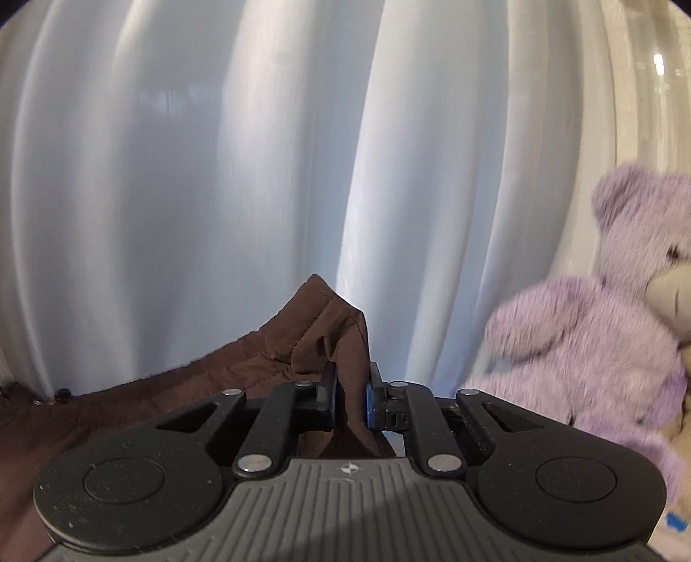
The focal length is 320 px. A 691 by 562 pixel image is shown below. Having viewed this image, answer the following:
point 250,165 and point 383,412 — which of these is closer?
point 383,412

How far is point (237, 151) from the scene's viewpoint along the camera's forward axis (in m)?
0.226

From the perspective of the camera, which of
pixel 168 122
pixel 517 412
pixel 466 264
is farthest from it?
pixel 466 264

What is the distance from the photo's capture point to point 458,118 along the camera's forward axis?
243 millimetres

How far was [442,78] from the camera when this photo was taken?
0.732 feet

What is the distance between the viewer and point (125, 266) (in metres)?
0.241

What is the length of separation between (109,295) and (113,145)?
14.1cm

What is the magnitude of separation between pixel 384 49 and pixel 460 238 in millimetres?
191

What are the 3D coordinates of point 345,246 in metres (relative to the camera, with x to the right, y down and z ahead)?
(-0.005, -0.045, 0.288)

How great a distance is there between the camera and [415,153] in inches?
9.94

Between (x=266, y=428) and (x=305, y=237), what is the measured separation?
0.223 metres

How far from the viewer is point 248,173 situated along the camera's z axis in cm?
23.7

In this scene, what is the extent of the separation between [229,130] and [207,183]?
47 mm

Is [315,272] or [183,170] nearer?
[183,170]

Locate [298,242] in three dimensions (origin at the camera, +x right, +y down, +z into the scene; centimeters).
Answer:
(-4.5, -4.6, 27.5)

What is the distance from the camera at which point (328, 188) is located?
26.1 cm

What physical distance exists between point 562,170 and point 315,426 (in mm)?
382

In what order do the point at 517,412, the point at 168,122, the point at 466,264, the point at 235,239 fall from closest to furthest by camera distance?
1. the point at 517,412
2. the point at 168,122
3. the point at 235,239
4. the point at 466,264

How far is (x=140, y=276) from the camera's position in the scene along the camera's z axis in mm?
249

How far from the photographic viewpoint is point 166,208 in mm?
231

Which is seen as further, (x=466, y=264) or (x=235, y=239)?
(x=466, y=264)

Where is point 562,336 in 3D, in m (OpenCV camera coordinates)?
(0.180, 0.034, 0.229)

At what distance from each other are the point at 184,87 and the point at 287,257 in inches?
6.88
